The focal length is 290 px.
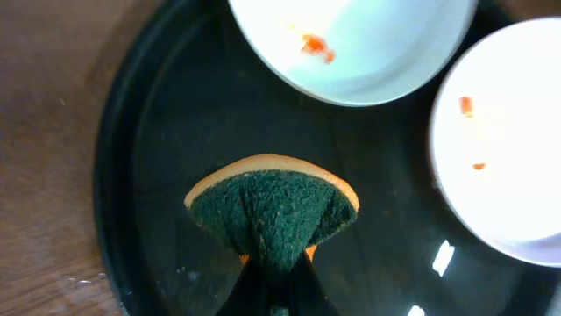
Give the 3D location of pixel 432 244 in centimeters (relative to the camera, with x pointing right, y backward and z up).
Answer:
(12.4, -23.3, -7.1)

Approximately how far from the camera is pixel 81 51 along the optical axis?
7.62 inches

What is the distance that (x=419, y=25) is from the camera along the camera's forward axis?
0.23 metres

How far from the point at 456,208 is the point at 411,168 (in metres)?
0.05

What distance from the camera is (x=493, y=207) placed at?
0.24 m

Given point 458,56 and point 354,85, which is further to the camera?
point 458,56

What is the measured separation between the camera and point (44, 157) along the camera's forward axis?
0.598 feet

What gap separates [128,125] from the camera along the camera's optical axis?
189 millimetres

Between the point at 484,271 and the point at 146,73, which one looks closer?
the point at 146,73

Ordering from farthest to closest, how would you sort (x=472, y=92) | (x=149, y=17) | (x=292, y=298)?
(x=472, y=92)
(x=149, y=17)
(x=292, y=298)

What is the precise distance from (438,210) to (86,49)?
0.966 feet

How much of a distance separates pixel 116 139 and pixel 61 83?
2.11 inches

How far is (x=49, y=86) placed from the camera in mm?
187

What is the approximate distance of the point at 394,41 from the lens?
9.11 inches

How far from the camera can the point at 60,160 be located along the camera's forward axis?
7.24 inches

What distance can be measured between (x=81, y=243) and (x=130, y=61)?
0.12 m

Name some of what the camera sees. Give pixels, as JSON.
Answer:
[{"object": "green-and-orange sponge", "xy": [273, 209]}]

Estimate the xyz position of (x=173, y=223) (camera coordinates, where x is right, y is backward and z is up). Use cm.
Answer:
(-7.3, -19.2, -4.4)
